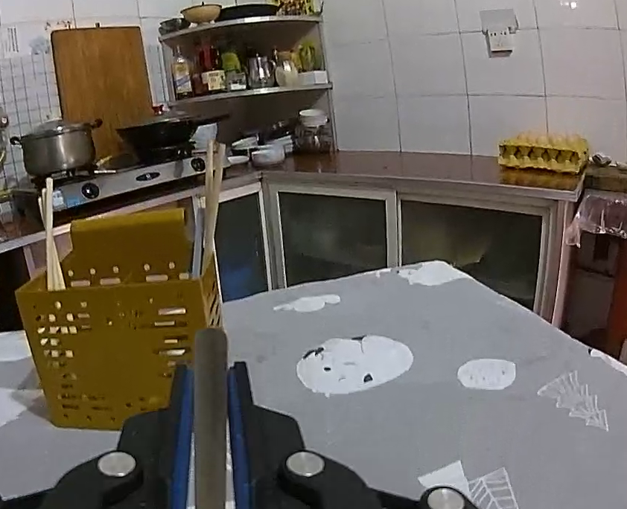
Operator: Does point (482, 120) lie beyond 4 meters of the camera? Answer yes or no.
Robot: no
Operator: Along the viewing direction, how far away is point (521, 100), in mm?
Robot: approximately 1564 millimeters
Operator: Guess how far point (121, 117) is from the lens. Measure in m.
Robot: approximately 1.760 meters
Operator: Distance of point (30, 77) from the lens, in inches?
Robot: approximately 56.3 inches
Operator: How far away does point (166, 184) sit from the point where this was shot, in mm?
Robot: approximately 1502 millimeters
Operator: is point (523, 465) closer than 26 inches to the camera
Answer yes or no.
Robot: yes
